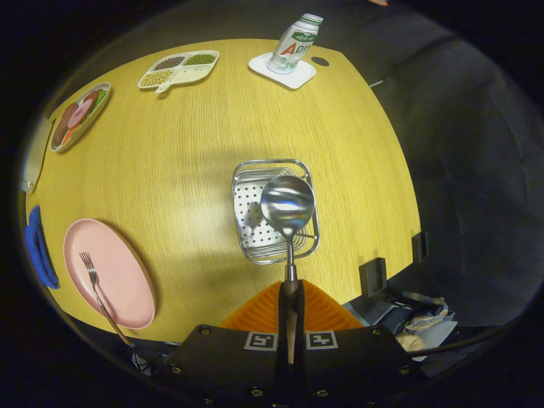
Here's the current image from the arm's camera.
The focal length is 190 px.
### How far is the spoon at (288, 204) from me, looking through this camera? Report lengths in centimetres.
It's about 13.5 centimetres away.

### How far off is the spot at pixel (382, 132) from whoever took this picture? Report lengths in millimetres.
374 millimetres from the camera.

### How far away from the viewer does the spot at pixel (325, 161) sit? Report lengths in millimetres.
Roughly 311 millimetres from the viewpoint.

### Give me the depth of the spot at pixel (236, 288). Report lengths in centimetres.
Approximately 24.2 centimetres.

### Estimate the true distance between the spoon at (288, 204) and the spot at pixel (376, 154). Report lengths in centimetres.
Approximately 33.5 centimetres.

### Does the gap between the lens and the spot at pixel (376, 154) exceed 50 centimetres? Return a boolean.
False

